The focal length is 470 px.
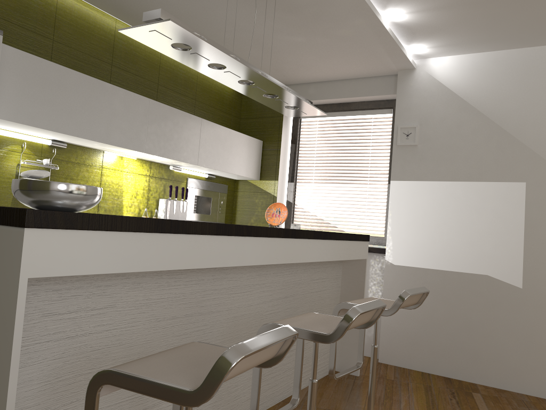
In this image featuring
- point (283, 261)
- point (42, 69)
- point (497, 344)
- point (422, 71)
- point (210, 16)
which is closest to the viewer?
point (283, 261)

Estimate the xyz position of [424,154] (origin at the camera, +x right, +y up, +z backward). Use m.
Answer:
(1.34, 0.45, -4.20)

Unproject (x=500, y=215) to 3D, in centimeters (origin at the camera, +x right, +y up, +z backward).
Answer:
(185, -8, -385)

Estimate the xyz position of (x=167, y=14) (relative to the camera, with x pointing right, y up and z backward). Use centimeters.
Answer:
(-48, 87, -216)

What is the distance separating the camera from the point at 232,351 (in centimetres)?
109

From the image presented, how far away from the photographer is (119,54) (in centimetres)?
385

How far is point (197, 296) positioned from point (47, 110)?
1.61 metres

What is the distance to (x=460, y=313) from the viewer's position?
394cm

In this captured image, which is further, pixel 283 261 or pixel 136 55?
pixel 136 55

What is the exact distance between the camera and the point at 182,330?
2234mm

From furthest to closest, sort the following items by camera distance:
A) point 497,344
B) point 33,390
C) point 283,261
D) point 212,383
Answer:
point 497,344 → point 283,261 → point 33,390 → point 212,383

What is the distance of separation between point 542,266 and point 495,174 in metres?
0.80

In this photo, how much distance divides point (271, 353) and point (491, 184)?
10.4 feet

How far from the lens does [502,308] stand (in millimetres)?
3790

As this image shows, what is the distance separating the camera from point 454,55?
13.5 ft

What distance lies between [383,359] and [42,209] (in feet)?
11.2

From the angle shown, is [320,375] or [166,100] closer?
[320,375]

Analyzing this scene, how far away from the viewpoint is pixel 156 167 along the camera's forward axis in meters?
4.27

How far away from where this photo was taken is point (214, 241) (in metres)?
2.08

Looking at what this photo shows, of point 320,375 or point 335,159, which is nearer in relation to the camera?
point 320,375

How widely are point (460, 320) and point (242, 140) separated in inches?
104

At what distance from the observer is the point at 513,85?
12.7 feet

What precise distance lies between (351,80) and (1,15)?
304cm
